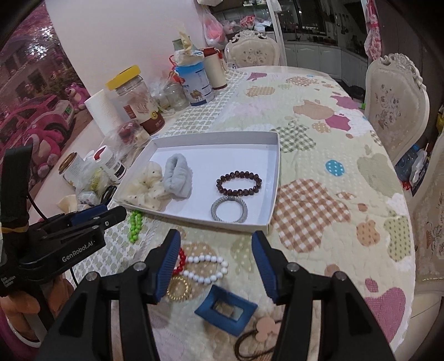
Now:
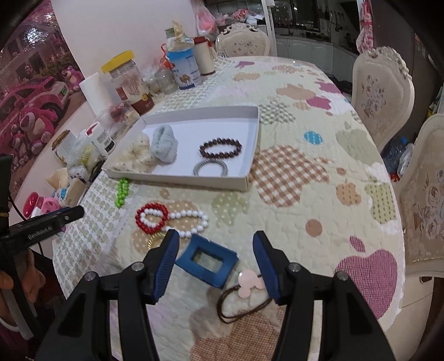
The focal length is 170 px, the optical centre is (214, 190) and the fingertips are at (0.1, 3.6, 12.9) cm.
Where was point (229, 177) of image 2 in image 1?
[251, 224]
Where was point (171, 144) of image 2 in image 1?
[186, 178]
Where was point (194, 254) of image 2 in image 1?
[215, 303]
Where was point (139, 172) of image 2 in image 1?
[152, 207]
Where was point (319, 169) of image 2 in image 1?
[341, 207]
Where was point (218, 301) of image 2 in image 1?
[236, 342]
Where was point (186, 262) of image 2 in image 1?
[207, 311]
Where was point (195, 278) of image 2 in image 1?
[216, 327]
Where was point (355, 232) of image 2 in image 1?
[370, 273]
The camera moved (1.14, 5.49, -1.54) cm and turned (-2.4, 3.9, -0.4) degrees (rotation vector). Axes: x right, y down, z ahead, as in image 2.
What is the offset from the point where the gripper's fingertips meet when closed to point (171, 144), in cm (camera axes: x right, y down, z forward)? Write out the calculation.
Match in image 1: (186, 178)
Lens distortion: too large to triangulate
Depth ~ 32.1 cm
Right of the camera ~ -8.4 cm
Down from the camera ~ -9.0 cm
From the fingertips = (right, down, depth) - fingertips = (-8.4, -9.0, 32.1) - (0.1, 3.6, 12.9) = (-8.5, -12.6, 19.2) cm
Would the fingertips close on that exact spot? no
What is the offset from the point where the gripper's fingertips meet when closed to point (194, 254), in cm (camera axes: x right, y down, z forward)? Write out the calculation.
Match in image 1: (215, 303)
Lens distortion: too large to triangulate
Depth ~ 20.1 cm
Right of the camera ~ -2.4 cm
Down from the camera ~ 8.0 cm
From the fingertips = (right, down, depth) - fingertips = (-2.4, 8.0, 20.1) - (0.1, 3.6, 12.9) = (-2.5, 4.4, 7.2) cm
Would the fingertips close on that exact spot? no
